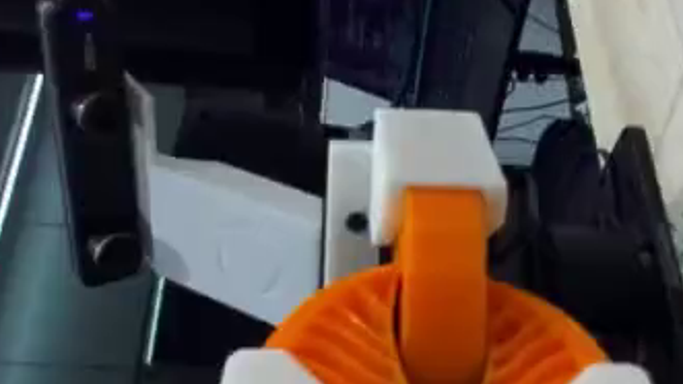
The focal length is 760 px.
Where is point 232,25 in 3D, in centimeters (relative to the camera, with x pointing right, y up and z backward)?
(-44.5, 68.8, -326.1)

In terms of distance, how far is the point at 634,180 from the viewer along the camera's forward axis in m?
0.440

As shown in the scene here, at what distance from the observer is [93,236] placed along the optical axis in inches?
13.12

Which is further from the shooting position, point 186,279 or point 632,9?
point 632,9

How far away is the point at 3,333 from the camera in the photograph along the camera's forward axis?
10.843 ft

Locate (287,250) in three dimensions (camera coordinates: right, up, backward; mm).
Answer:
(-20, -23, -295)

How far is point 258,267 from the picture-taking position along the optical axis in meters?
0.305

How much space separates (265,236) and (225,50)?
9.798 ft

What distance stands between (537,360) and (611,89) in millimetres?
425

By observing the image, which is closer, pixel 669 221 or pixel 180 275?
pixel 180 275

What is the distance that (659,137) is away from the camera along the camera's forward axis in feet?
1.429

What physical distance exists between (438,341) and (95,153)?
0.218 m

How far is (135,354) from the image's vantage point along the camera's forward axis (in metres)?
3.367

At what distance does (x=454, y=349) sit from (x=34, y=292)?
3564mm

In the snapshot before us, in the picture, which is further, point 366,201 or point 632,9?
point 632,9

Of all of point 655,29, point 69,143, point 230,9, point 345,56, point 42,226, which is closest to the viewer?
point 69,143

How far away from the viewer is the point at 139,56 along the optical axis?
3.240 metres

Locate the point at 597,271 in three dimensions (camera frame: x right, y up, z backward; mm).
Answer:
(138, -43, -393)

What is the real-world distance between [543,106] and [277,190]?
2.472 meters

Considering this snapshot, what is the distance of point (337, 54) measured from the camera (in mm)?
1289

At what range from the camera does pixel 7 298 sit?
132.75 inches

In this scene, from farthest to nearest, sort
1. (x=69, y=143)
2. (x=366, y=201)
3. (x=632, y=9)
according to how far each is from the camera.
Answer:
(x=632, y=9)
(x=69, y=143)
(x=366, y=201)
